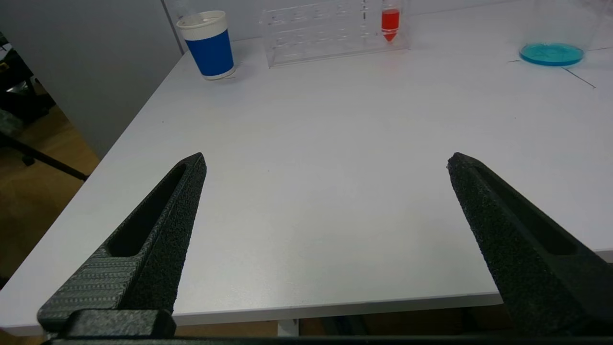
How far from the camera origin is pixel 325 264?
0.776 ft

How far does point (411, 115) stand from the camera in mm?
367

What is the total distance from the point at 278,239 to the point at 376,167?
0.12 metres

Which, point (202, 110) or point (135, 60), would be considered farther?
point (135, 60)

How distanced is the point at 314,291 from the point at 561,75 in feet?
1.35

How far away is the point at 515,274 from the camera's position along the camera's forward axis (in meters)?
0.08

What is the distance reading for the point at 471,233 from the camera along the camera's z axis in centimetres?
23.8

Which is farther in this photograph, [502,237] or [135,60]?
[135,60]

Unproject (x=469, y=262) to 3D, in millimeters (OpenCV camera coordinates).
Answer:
(119, 66, 220)

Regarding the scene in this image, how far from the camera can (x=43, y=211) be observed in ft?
5.39

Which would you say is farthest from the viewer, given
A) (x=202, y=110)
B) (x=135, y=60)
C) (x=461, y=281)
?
(x=135, y=60)

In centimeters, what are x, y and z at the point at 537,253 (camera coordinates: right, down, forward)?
(5.5, 2.0, 7.2)

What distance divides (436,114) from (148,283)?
0.36 m

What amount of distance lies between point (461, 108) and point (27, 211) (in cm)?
215.4

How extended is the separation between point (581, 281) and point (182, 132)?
0.42 meters

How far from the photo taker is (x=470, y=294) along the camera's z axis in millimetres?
204

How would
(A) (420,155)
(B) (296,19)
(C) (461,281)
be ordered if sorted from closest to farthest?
(C) (461,281)
(A) (420,155)
(B) (296,19)

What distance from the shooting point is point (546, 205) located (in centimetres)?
24.6

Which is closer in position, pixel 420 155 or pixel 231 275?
pixel 231 275

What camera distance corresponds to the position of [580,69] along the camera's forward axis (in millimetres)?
389

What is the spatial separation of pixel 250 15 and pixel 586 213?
64.5 cm

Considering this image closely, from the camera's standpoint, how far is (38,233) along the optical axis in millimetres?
1525

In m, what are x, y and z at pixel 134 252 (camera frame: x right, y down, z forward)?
(-0.043, 0.021, 0.079)
